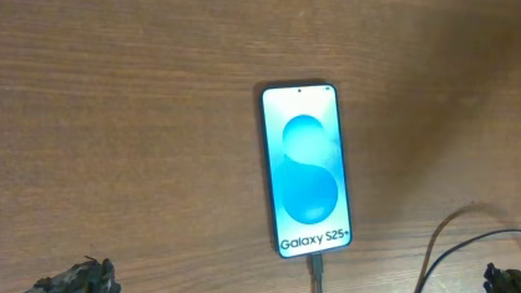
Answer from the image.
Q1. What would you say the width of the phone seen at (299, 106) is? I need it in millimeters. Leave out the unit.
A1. 73

